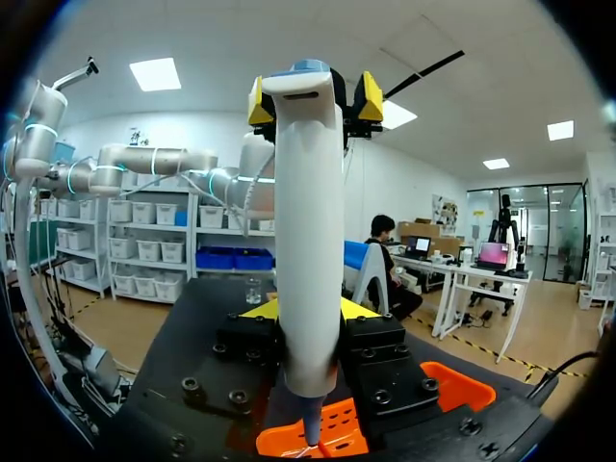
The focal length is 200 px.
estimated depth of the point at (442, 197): 13.5 feet
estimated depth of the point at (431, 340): 4.9 feet
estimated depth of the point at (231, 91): 6.5 feet
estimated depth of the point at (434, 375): 0.7 feet
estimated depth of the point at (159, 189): 5.7 feet
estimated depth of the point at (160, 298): 5.6 feet
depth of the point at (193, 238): 6.2 feet
